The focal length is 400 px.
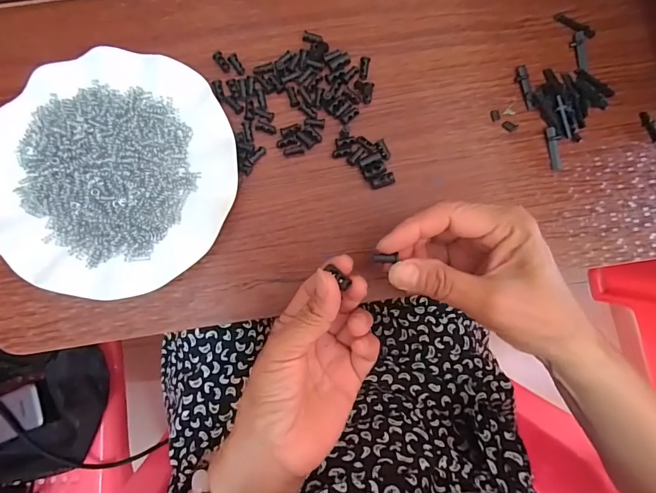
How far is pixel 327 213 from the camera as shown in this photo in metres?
0.32

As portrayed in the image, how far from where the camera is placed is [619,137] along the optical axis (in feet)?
1.12

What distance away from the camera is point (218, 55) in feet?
1.05

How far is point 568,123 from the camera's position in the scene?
0.33 metres

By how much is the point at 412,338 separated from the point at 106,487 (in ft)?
1.40

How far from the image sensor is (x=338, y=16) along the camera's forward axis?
333 millimetres

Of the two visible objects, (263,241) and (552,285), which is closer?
(552,285)

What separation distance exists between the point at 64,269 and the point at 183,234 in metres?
0.09

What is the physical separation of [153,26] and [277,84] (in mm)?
121

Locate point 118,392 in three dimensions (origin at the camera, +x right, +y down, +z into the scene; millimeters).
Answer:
(-279, 193, 534)

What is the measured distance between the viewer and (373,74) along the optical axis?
0.33 meters

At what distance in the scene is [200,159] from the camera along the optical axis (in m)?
0.31

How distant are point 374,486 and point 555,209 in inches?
9.94

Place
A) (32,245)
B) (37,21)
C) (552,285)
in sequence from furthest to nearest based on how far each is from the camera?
(37,21), (32,245), (552,285)

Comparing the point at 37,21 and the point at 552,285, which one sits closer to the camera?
the point at 552,285

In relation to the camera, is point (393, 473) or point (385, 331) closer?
point (393, 473)

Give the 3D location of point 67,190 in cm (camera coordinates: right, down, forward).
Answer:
(-20.1, -4.3, 29.5)

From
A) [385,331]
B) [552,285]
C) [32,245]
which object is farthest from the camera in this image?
[385,331]

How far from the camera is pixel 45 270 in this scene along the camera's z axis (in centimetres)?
28.7

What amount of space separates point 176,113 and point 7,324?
0.21m

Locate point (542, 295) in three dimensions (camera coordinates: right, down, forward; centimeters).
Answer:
(11.8, 2.6, 23.1)

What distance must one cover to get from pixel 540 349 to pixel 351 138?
19.6 cm

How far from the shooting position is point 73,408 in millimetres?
486
